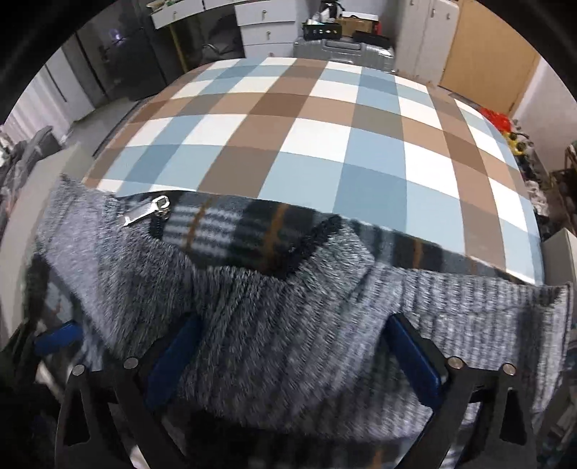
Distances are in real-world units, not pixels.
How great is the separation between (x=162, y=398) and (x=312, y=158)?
0.664ft

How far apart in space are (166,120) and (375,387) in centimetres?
37.3

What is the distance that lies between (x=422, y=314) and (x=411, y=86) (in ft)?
1.21

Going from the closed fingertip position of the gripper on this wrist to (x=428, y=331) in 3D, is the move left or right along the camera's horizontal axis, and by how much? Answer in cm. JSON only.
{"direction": "right", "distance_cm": 7.5}

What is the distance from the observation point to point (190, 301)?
11.4 centimetres

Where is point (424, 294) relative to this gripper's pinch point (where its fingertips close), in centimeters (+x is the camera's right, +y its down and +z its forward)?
(7.3, -1.1, -1.7)

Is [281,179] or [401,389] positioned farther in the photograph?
[281,179]

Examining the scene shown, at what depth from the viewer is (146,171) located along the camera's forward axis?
19.7cm

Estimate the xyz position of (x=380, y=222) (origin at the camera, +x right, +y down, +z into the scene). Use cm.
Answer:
(6.4, -2.1, 16.1)

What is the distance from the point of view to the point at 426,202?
0.17 metres

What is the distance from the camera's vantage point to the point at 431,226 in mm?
160

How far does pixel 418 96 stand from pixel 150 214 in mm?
386

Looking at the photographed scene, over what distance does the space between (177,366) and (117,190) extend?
0.23 m

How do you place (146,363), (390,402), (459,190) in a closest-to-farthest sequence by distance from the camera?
(146,363)
(390,402)
(459,190)

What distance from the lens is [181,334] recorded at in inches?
3.45

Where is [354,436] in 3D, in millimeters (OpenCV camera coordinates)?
(31, 97, 82)

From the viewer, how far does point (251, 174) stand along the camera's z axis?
18.5 cm

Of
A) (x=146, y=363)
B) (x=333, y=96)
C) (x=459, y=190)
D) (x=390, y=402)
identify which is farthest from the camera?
(x=333, y=96)

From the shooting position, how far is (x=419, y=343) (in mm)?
81

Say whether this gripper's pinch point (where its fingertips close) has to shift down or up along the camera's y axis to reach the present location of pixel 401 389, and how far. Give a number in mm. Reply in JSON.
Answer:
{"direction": "down", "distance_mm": 36}

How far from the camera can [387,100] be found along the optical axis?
23.8cm

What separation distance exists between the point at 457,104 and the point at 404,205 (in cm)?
31.0

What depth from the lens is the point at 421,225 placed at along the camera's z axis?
16.0 centimetres

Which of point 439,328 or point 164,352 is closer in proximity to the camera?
point 164,352

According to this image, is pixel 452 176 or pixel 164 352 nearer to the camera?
pixel 164 352

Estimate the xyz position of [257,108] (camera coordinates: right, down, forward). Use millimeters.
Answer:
(-47, -174, 230)

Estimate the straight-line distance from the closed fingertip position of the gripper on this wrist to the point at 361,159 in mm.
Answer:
147
